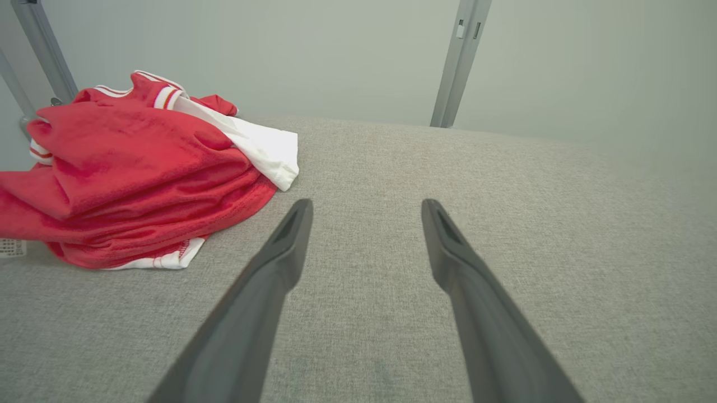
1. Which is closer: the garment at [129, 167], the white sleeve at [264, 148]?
the garment
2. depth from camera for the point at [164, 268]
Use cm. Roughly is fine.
20 cm
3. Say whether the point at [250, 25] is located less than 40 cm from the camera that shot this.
no
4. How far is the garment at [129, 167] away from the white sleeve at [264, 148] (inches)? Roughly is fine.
4 in
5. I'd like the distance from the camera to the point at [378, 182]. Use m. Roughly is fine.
0.29 m
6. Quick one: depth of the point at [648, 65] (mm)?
651 mm
